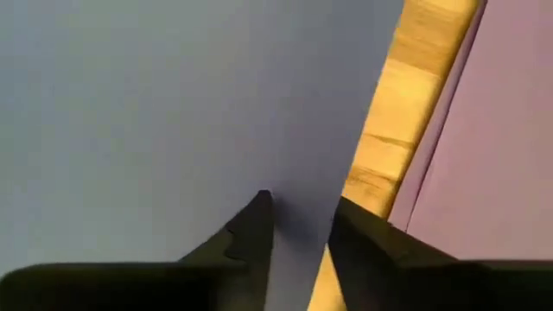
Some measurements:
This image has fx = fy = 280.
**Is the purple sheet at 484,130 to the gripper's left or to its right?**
right

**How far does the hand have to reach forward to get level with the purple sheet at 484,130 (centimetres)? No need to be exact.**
5

